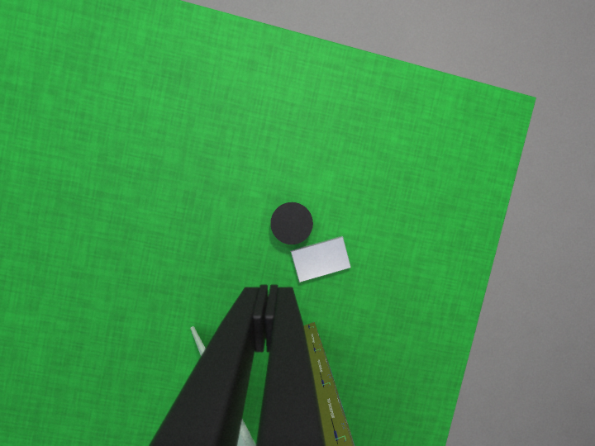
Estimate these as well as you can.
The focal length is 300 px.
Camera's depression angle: 85 deg
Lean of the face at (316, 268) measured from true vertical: 90 deg
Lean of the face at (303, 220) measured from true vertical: 90 deg
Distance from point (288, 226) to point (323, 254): 0.05 m
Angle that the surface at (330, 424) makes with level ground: 90 deg
